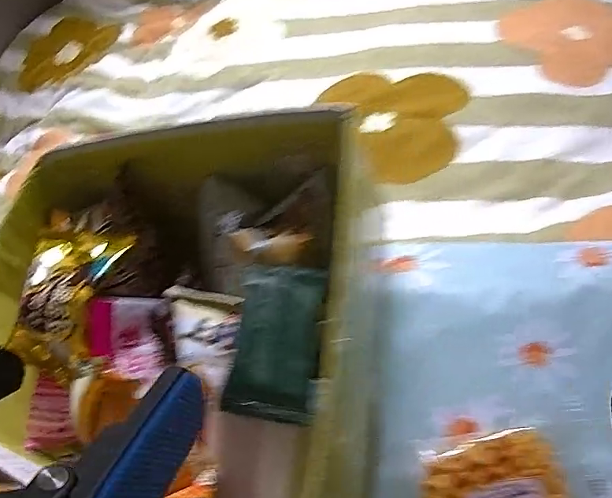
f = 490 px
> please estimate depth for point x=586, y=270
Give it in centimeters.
34.1
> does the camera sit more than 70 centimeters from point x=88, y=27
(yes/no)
Yes.
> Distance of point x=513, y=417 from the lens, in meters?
0.295
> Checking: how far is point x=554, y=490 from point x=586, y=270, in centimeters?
18.3
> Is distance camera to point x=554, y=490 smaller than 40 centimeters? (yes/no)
Yes.
